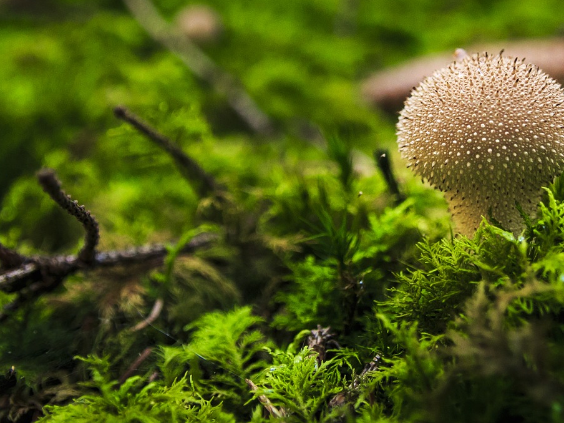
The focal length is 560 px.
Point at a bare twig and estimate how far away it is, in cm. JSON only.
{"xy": [148, 252], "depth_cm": 12.7}
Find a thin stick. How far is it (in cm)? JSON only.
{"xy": [174, 153], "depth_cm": 13.1}
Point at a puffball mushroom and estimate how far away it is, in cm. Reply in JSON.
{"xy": [490, 137], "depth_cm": 9.3}
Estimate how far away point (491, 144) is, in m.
0.094
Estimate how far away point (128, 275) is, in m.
0.125
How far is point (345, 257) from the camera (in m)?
0.106
